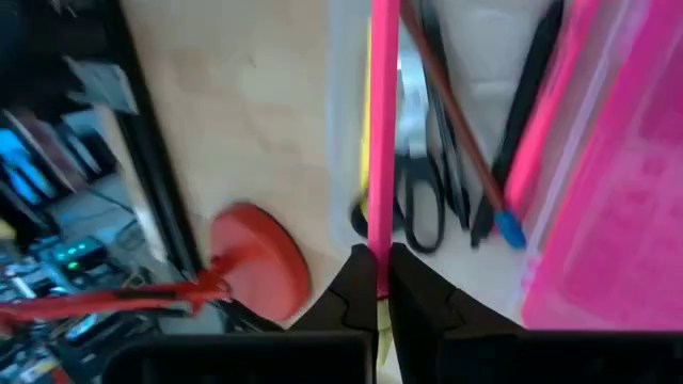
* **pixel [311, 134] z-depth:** 0.283 metres
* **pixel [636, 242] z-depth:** 0.174 metres
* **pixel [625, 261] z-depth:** 0.181 metres
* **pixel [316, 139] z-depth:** 0.281 metres
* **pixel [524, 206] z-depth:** 0.198 metres
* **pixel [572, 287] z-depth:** 0.204 metres
